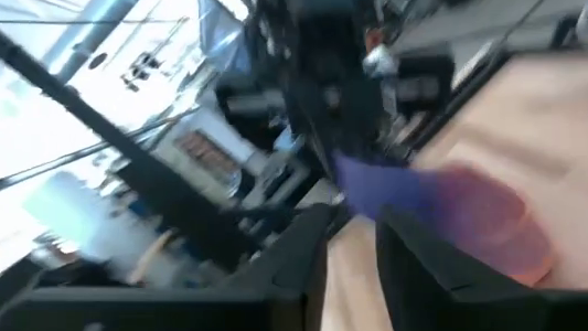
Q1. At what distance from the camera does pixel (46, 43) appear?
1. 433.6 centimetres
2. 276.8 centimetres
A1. 1

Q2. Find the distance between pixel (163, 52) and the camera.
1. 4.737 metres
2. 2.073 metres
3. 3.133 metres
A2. 1

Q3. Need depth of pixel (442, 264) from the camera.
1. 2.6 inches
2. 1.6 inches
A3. 1

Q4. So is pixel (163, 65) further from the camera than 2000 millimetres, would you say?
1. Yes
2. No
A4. 1

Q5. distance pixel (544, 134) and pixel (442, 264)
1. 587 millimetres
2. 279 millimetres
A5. 1

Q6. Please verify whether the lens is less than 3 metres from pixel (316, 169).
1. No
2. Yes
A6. 2

